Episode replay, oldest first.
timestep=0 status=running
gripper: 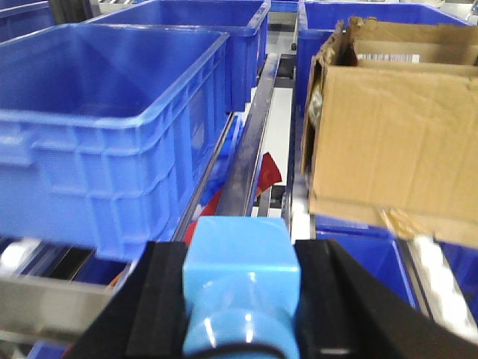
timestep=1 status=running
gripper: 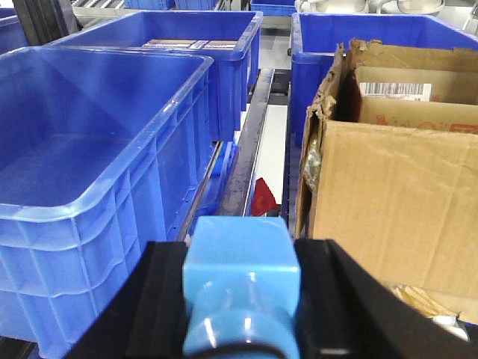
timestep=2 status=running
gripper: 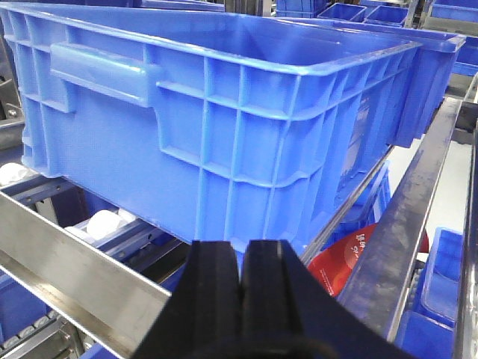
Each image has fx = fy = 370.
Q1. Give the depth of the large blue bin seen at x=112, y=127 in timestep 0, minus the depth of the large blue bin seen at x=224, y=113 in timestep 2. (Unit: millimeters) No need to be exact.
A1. 91 mm

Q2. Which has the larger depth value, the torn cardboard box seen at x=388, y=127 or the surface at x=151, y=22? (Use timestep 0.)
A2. the surface at x=151, y=22

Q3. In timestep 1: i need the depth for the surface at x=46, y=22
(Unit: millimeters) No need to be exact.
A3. 835 mm

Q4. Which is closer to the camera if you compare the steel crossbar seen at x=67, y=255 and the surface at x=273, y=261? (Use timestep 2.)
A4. the surface at x=273, y=261

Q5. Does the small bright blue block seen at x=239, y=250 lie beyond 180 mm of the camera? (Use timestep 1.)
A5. no

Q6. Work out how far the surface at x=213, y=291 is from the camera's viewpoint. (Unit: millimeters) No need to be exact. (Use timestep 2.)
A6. 86 mm

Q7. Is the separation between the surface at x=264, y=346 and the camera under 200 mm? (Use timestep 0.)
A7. yes

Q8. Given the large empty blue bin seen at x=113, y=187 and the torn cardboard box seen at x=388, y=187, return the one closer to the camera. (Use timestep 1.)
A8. the large empty blue bin

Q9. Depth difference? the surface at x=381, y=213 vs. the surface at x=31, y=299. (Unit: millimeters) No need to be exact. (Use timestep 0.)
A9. 80 mm

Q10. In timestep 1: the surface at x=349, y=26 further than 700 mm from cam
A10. yes

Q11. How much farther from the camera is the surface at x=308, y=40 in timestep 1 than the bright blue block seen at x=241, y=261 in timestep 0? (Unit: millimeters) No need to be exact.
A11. 969 mm

